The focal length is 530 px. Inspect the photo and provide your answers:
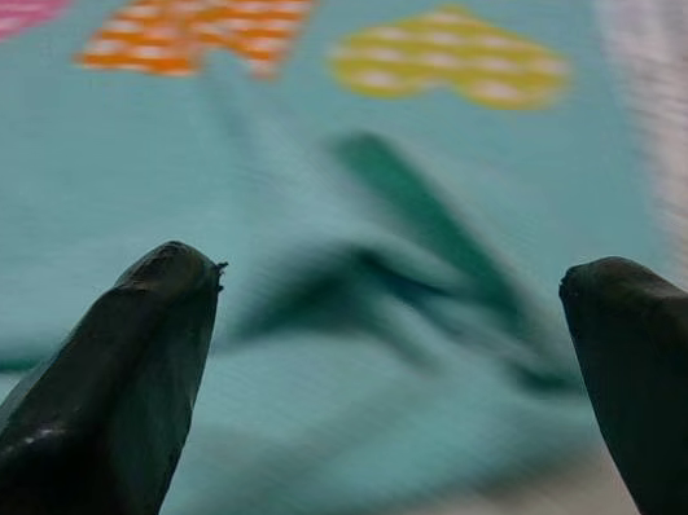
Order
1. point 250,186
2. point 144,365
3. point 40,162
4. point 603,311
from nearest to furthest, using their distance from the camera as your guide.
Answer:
point 144,365 → point 603,311 → point 250,186 → point 40,162

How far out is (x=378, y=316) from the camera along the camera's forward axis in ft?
0.535

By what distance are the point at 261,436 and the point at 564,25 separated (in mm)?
312

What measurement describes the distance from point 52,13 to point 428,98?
0.275 meters

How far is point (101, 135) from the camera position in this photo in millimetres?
256

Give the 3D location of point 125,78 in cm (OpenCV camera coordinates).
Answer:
(-12.2, -10.0, 29.3)

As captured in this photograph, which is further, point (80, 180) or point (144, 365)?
point (80, 180)

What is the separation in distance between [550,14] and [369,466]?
1.046 ft

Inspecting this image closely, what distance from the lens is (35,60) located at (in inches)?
12.42

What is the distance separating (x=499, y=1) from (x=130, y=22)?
0.246 meters

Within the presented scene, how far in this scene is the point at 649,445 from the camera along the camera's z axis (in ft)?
0.243

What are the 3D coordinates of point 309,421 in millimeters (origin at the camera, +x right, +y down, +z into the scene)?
(-9, 45, 144)

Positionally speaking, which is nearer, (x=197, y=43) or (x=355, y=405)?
(x=355, y=405)

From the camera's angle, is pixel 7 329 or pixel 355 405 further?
pixel 7 329

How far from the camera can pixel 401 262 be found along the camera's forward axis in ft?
0.528

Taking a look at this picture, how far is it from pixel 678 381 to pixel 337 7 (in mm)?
349

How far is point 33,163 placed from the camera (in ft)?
0.795

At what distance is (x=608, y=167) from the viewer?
22.7 cm

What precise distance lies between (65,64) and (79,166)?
0.111m

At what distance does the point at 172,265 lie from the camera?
0.086 meters

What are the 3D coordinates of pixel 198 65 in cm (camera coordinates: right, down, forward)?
(-8.1, -10.8, 29.5)

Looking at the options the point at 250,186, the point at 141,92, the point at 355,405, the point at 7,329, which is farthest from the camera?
the point at 141,92

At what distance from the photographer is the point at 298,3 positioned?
1.192 ft
